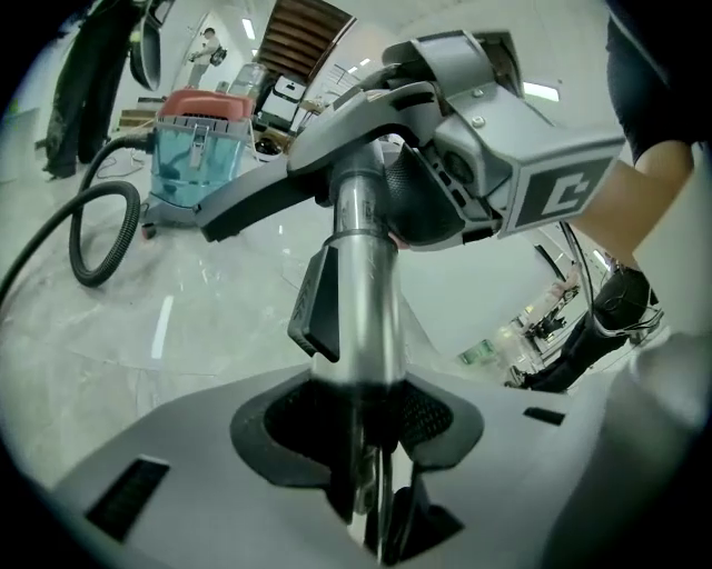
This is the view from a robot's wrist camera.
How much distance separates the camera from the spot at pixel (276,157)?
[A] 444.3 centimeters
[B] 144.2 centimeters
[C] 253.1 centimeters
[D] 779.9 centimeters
B
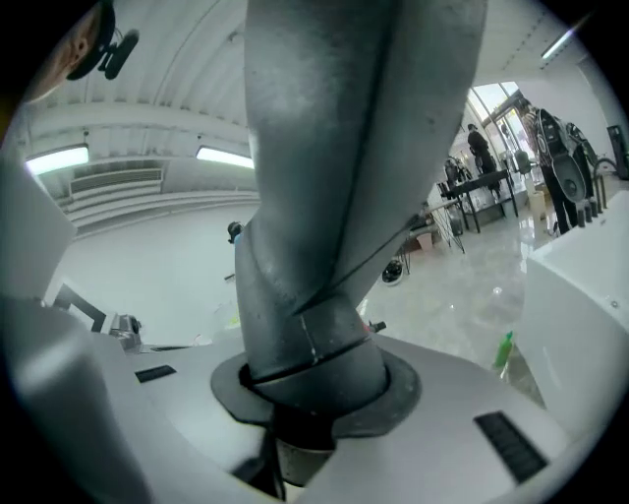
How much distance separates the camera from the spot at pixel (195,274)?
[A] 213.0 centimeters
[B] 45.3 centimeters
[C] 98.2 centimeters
A
